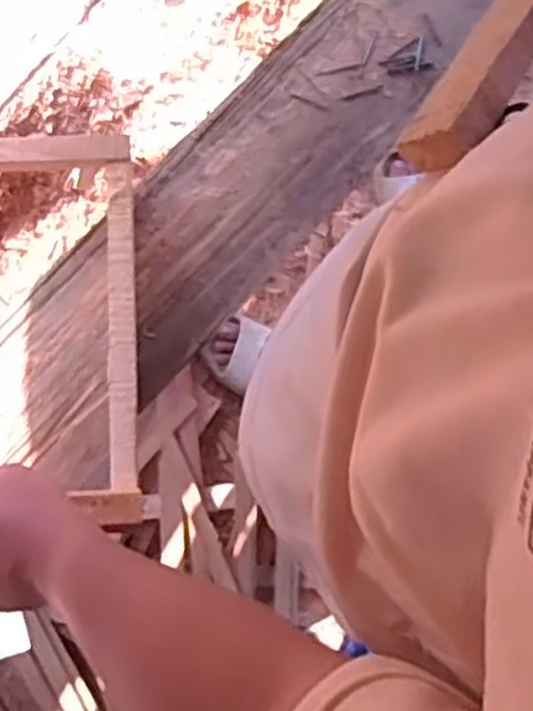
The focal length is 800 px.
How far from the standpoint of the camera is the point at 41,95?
1.067 m

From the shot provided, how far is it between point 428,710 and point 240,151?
0.545 meters

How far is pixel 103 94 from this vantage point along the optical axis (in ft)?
3.785

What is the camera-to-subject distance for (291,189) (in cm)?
76.9

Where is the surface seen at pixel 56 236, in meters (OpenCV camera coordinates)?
(-0.304, -0.172, 1.125)

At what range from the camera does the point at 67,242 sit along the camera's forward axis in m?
1.133

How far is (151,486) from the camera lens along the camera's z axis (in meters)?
1.323

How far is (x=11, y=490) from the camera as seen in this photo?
608 millimetres

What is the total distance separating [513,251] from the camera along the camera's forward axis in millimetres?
324

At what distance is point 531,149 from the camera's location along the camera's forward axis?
360mm

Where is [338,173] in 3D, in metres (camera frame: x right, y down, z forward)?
(0.069, -0.179, 0.777)

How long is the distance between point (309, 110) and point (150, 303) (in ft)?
0.808

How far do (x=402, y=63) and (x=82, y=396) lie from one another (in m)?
0.449

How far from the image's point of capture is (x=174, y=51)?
1.232 m

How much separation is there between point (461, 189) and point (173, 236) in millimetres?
402

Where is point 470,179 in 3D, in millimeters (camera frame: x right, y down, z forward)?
(94, -85, 388)
